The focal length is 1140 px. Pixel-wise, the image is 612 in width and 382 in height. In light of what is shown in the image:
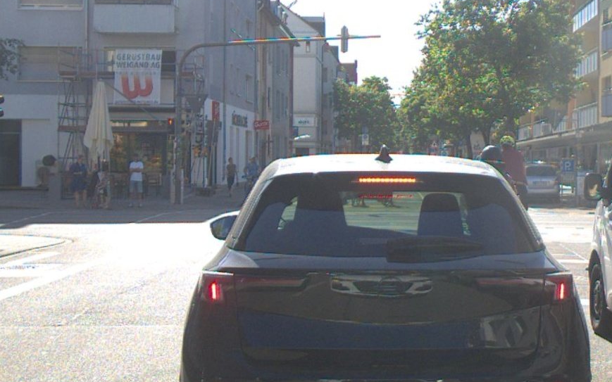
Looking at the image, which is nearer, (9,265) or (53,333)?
(53,333)

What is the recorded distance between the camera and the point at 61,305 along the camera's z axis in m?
12.6

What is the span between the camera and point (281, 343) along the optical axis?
4.59m

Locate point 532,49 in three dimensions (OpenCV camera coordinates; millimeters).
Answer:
(10420, -6225, 51660)

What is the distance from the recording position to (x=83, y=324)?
36.0 ft

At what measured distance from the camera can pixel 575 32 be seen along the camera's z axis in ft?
220

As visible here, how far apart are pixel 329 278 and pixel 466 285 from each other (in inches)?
22.2

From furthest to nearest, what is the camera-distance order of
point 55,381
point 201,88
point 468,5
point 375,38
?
point 468,5, point 201,88, point 375,38, point 55,381

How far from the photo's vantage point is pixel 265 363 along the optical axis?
4624mm

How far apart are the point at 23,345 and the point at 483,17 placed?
154 ft

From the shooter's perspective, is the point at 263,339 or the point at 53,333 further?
the point at 53,333

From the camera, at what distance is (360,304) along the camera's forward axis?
4554 millimetres

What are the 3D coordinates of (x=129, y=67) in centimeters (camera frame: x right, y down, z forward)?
(-682, -460, 4504)

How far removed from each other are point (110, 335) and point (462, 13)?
4608 centimetres

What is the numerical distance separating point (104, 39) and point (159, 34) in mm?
2386

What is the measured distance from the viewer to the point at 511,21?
56.6 meters

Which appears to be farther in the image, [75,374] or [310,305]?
[75,374]

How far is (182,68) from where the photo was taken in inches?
1860

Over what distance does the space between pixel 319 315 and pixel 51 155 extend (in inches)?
1730

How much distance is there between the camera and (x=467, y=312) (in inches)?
177

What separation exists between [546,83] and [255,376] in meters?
50.4

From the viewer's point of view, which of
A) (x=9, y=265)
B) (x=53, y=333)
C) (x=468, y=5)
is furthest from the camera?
(x=468, y=5)

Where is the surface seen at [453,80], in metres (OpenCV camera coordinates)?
(7.87, -5.61, 60.19)
